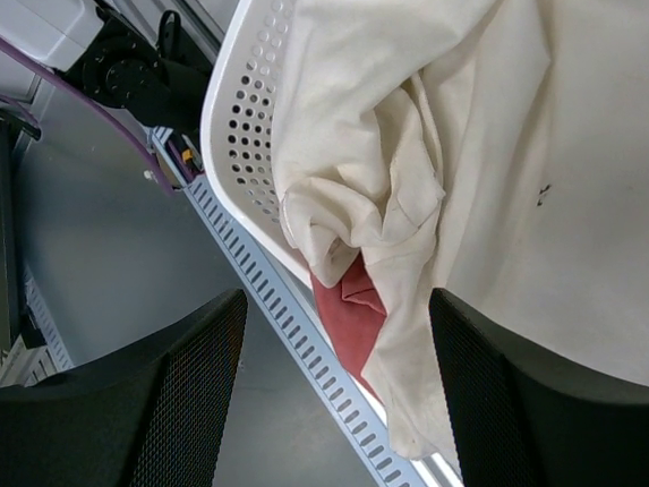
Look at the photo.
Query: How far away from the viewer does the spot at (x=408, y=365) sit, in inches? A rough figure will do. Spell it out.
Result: eight inches
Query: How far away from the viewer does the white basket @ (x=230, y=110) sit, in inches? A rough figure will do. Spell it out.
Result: fourteen inches
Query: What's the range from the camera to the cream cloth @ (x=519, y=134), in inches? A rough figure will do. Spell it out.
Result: six inches
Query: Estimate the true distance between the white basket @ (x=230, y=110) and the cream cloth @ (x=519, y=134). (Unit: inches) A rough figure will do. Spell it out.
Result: ten inches
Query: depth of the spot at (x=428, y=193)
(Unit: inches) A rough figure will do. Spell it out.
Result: seven inches
